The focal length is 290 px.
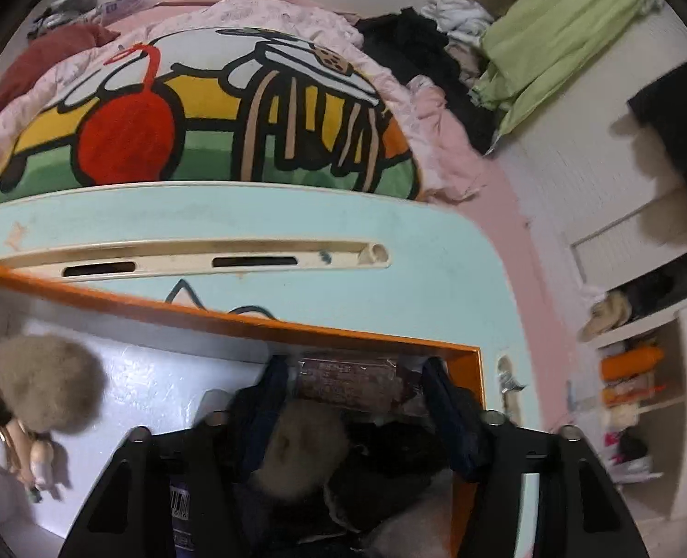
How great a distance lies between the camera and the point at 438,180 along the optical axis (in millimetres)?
478

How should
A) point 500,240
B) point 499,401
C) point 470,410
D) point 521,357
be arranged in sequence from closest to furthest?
point 470,410 → point 499,401 → point 521,357 → point 500,240

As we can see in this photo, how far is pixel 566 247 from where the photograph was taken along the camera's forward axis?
691mm

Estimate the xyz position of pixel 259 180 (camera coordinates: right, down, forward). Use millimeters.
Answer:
(-54, -64, 171)

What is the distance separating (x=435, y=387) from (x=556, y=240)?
92.3 cm

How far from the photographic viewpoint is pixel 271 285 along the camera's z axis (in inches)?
5.73

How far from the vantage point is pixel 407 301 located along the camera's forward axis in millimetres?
187

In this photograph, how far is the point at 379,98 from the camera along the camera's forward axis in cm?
20.0

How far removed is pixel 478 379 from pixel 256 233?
13.7 cm

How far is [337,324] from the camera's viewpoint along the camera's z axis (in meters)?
0.155

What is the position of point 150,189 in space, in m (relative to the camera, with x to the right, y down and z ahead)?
(-0.112, -0.053, 0.131)

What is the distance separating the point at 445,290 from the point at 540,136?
923 millimetres

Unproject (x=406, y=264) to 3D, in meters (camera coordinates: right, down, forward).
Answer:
(0.045, -0.010, 0.199)

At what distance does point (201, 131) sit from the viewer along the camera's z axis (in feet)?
0.454

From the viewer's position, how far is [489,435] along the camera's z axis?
0.064 m

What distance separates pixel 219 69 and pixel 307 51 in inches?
3.07

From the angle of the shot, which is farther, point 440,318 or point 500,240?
point 500,240

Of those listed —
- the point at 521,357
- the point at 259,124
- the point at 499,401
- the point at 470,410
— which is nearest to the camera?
the point at 470,410

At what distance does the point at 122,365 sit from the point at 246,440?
8.2 centimetres

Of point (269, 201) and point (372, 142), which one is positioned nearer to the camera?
point (269, 201)

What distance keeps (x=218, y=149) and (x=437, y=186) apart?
417 millimetres

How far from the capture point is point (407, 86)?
61.2cm

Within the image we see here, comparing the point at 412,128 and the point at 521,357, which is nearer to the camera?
the point at 521,357
